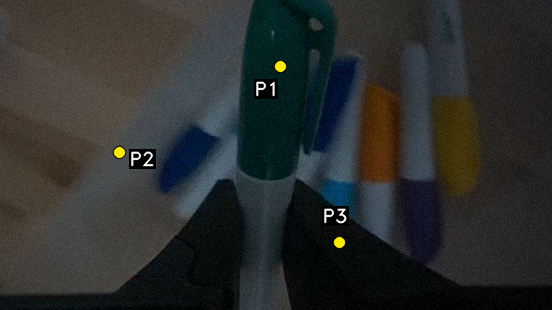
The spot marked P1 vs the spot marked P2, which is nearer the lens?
spot marked P1

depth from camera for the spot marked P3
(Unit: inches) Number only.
3.0

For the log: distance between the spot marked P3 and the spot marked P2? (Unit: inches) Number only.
6.3

